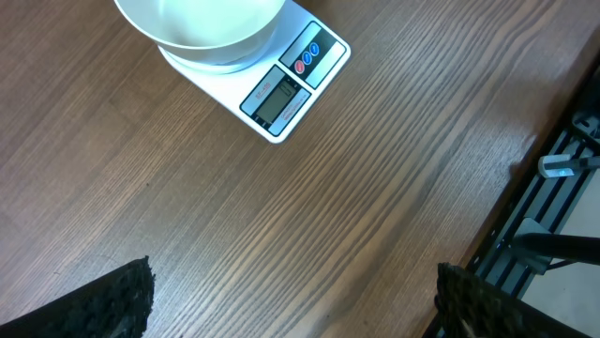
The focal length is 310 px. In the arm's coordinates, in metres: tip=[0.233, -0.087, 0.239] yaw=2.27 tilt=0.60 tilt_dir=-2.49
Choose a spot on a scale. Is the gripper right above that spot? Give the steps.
Scale: at (267, 85)
Where the gripper would land: (292, 231)
Error right in the image ≈ -0.030 m
Error up in the image ≈ 0.163 m
Image right, in the arm's axes = (cos(yaw), sin(yaw)) = (cos(2.27), sin(2.27)) = (-0.644, 0.765)
Image up, in the arm's axes = (-sin(yaw), cos(yaw)) = (-0.765, -0.644)
Move = error right * image right + error up * image up = -0.030 * (-0.644, 0.765) + 0.163 * (-0.765, -0.644) = (-0.105, -0.128) m
Goal = tip + move = (0.233, -0.087) + (-0.105, -0.128) = (0.128, -0.215) m
Distance to move = sqrt((-0.105)^2 + (-0.128)^2) = 0.166 m
Lined up (within 0.02 m)? 0.166 >= 0.02, so no
